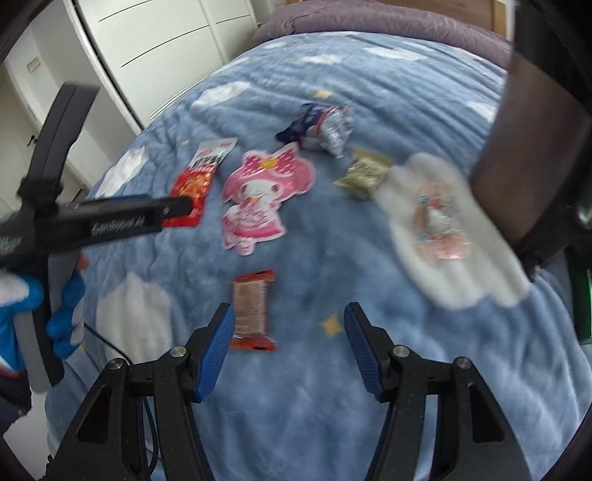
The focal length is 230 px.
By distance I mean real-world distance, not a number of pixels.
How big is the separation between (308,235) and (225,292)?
0.081 m

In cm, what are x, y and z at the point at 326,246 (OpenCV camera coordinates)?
(2.9, -0.1, 17.0)

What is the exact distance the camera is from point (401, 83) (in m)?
0.277

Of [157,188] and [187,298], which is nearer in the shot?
[187,298]

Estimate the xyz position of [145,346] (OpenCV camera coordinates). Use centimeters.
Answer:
(-13.5, 9.3, 16.9)

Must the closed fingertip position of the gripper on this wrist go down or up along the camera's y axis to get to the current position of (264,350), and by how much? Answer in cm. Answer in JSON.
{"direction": "down", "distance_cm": 3.5}

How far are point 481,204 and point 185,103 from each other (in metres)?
0.607

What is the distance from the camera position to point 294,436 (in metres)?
0.110

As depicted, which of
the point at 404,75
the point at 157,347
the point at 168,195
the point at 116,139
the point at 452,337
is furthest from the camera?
the point at 116,139

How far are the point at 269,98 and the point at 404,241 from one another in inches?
11.75

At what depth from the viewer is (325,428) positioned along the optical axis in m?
0.111

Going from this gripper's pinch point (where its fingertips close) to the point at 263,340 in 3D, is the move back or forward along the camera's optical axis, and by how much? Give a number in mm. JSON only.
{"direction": "forward", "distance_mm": 20}

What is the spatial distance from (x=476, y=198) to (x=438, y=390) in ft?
0.613

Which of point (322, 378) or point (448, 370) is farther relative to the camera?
point (322, 378)

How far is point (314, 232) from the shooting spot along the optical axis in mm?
177

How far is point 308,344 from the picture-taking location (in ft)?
0.468

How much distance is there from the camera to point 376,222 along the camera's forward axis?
0.554 feet

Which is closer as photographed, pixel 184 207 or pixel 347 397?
pixel 347 397

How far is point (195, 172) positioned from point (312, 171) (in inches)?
5.87

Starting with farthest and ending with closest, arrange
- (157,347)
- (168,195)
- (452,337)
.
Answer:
(168,195) > (157,347) > (452,337)

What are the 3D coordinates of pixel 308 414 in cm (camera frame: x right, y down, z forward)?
(1.2, 10.8, 11.8)

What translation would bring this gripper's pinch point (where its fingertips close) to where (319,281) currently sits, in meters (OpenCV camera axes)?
(0.021, -0.013, 0.031)

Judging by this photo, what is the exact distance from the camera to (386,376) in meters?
0.065

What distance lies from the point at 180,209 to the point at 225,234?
1.88 inches

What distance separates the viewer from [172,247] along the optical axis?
0.213 metres

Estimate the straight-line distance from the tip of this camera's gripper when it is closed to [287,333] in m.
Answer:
0.031

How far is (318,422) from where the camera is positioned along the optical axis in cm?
11.4
